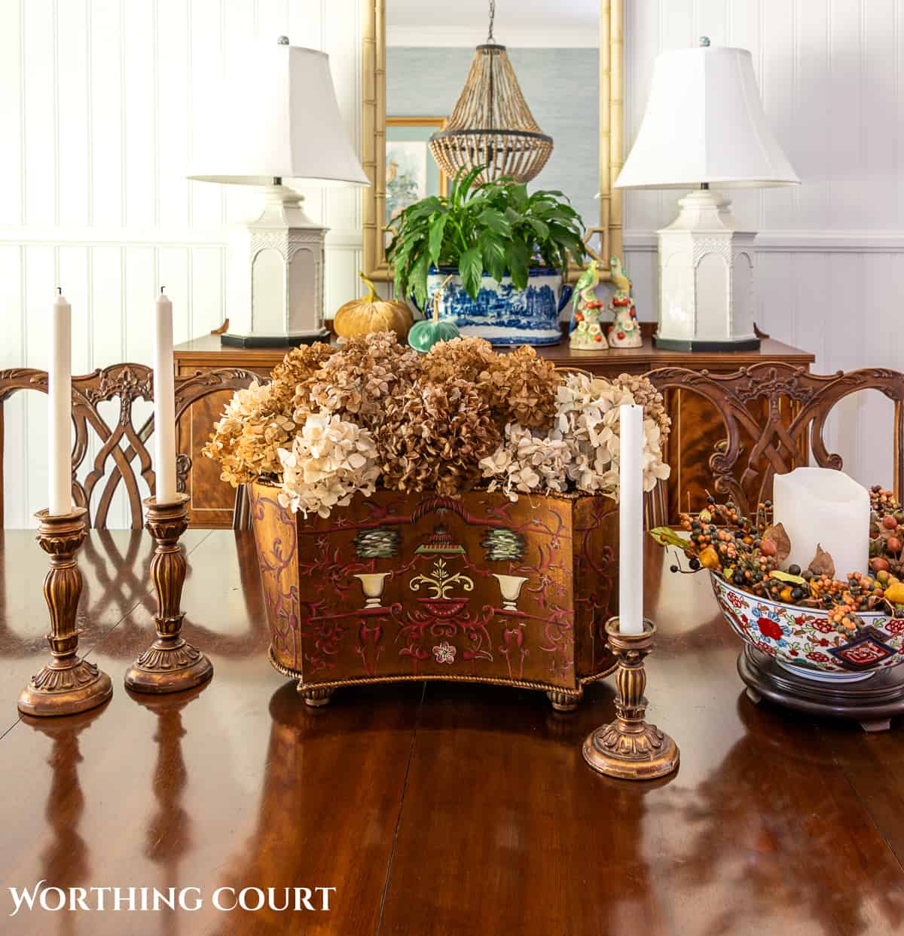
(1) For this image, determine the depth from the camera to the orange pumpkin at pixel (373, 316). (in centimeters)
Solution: Depth: 356.8 cm.
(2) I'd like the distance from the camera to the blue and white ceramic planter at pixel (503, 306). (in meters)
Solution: Roughly 3.578 m.
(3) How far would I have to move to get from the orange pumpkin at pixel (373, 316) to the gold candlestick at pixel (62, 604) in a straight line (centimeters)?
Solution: Close to 160.0 cm.
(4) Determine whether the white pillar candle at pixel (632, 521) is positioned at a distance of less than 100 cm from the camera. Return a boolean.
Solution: False
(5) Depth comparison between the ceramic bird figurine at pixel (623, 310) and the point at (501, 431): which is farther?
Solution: The ceramic bird figurine at pixel (623, 310) is farther.
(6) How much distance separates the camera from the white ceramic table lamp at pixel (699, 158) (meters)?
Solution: It's roughly 3.428 m from the lens.
